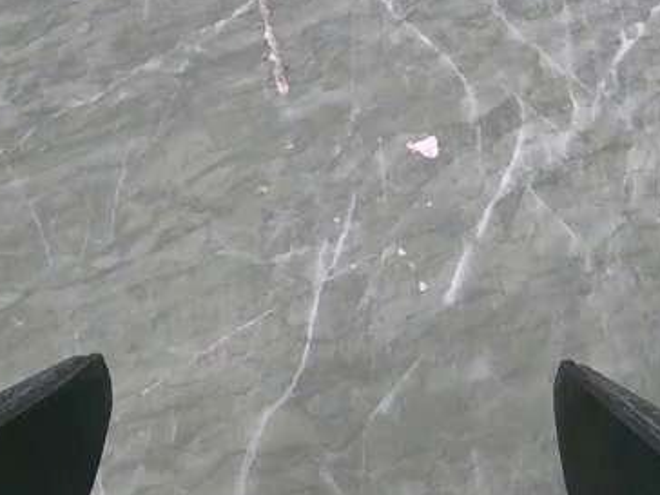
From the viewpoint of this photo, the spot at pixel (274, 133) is 313 millimeters away.
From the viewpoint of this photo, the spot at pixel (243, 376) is 254 millimeters away.
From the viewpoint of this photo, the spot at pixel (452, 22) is 335 millimeters away.
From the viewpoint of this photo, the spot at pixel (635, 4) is 326 millimeters away.
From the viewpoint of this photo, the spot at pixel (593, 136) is 289 millimeters away.
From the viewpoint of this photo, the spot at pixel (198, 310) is 271 millimeters away.
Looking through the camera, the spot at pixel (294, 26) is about 348 millimeters away.
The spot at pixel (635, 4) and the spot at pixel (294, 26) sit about 145 millimeters from each other.
